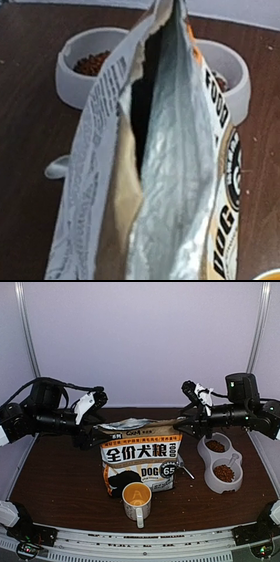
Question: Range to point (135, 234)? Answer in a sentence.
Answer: From where the picture was taken, point (135, 234) is about 0.084 m away.

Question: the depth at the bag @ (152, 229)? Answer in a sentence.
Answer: The camera is separated from the bag @ (152, 229) by 0.087 m.

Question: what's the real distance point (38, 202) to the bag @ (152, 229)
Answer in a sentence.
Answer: The straight-line distance between point (38, 202) and the bag @ (152, 229) is 0.389 m.

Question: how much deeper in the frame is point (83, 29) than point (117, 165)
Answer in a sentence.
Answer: The additional distance from the camera to point (83, 29), beyond point (117, 165), is 0.602 m.

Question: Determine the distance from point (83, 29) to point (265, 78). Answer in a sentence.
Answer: Going straight from point (83, 29) to point (265, 78) covers 0.350 m.

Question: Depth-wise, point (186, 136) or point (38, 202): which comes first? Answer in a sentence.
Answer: Of the two, point (186, 136) and point (38, 202), the one nearest the camera is point (186, 136).

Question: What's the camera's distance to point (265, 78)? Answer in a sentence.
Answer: Seen from the camera, point (265, 78) lies at a depth of 0.594 m.

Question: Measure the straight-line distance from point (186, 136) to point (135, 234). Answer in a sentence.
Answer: The distance of point (186, 136) from point (135, 234) is about 0.038 m.

